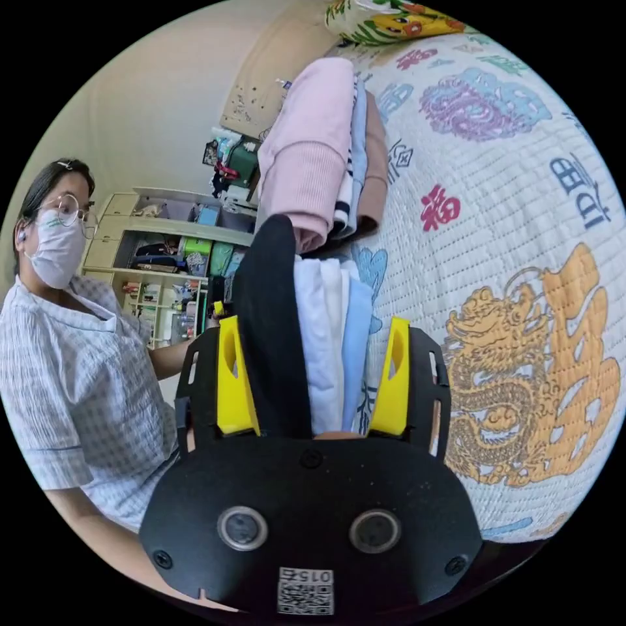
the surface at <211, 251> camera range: 230 cm.
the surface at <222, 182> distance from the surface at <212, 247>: 100 cm.
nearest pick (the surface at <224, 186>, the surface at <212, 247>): The surface at <224, 186>.
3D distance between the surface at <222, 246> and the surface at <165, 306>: 129 cm.
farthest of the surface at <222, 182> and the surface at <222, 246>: The surface at <222, 246>.
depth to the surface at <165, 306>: 228 cm.
